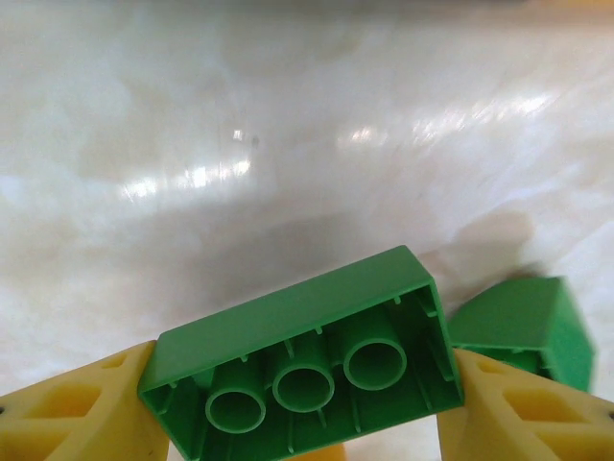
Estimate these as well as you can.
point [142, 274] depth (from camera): 12 centimeters.
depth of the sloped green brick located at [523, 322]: 11 centimeters.
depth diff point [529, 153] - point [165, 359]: 3 centimeters.
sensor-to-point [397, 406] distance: 9 centimeters.
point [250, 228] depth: 12 centimeters.
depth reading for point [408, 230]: 12 centimeters.
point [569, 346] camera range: 11 centimeters.
